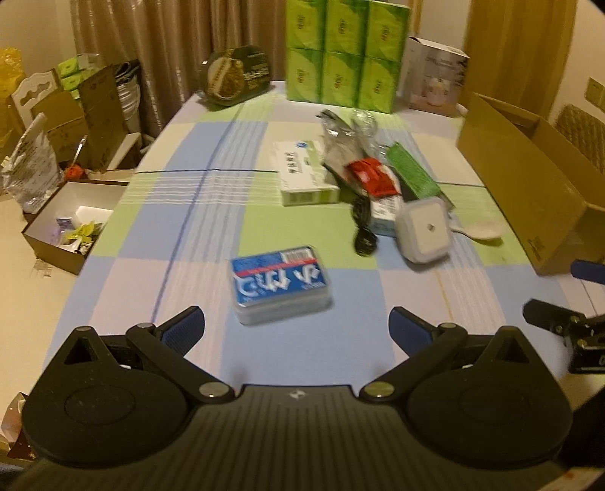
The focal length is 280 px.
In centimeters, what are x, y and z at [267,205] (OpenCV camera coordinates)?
(-3.7, -4.5, 34.9)

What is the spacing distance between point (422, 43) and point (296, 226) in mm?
562

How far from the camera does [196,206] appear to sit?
0.344 metres

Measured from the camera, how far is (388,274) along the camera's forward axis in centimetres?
28.3

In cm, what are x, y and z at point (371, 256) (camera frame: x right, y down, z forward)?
(8.0, 1.6, 29.8)

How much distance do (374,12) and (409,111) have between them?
270mm

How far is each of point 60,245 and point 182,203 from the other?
0.560m

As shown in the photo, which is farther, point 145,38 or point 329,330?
point 145,38

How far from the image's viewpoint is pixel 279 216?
337 mm

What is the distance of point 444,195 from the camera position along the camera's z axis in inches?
12.12

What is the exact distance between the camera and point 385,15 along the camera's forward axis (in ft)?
1.332

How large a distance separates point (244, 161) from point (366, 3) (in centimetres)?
40.6

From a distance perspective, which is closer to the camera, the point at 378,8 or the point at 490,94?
the point at 378,8

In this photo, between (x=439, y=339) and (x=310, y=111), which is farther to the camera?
(x=310, y=111)

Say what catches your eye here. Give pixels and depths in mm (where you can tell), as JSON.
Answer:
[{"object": "blue-labelled clear box", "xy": [281, 284]}, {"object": "flat white-green box", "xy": [304, 175], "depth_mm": 355}]

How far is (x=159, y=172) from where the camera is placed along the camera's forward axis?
0.392 m

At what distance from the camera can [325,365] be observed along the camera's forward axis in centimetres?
21.6

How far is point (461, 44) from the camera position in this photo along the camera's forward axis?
58.5 centimetres
